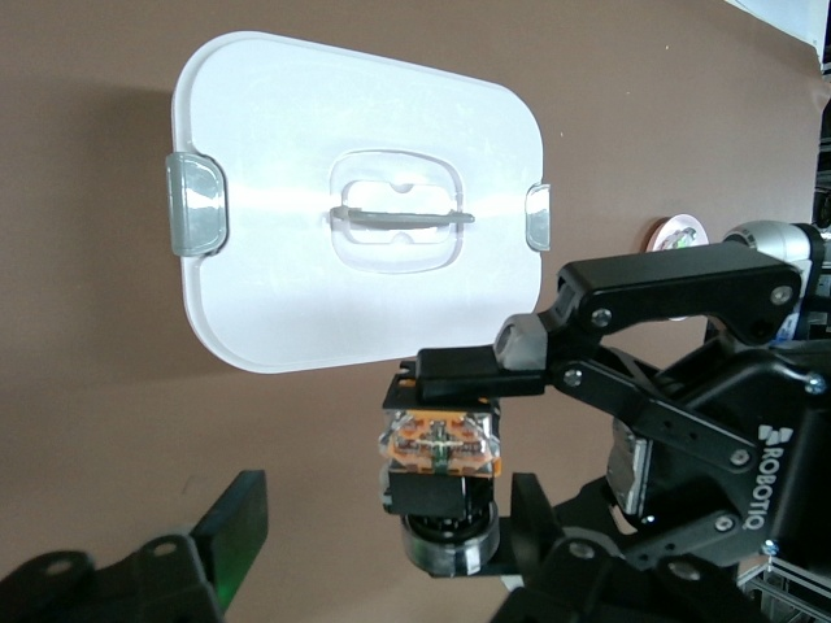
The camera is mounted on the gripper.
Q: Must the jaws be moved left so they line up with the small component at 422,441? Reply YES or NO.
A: NO
